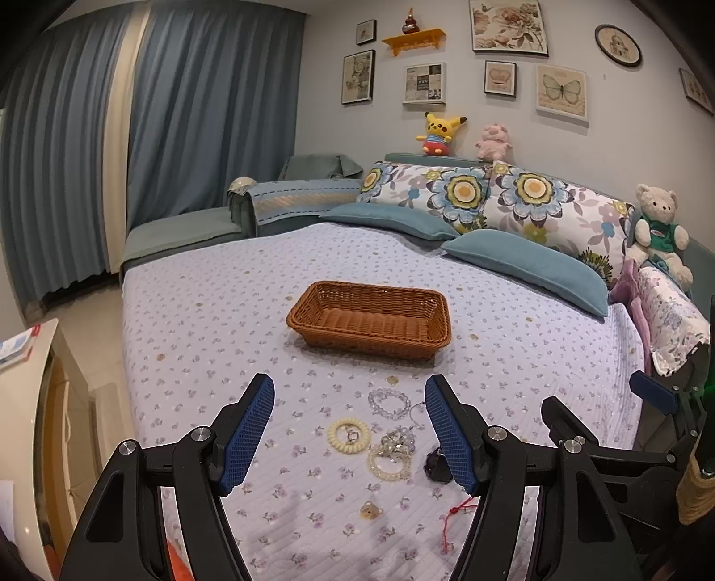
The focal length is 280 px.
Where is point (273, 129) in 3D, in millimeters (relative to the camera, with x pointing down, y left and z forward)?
(-1623, 721, 2101)

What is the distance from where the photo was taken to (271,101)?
1.93 m

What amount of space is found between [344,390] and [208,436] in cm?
34.9

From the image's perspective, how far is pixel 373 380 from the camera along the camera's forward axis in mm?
437

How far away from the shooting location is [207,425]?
12.27 inches

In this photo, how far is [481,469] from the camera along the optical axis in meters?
0.06

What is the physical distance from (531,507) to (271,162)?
274.5 centimetres

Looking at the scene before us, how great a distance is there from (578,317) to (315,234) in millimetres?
1075

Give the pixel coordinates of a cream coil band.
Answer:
[349,435]

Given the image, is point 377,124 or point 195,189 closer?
point 377,124

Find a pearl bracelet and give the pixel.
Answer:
(390, 463)

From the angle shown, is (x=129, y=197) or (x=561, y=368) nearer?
(x=561, y=368)

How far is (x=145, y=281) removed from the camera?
0.70m

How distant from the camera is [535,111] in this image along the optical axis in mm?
881

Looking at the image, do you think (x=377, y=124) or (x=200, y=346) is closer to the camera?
(x=200, y=346)

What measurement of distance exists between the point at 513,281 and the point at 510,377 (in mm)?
488

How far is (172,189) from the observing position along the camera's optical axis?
177.0 cm

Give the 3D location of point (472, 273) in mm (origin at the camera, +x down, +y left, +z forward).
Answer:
(-106, -395, 844)

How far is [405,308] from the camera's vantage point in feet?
1.94
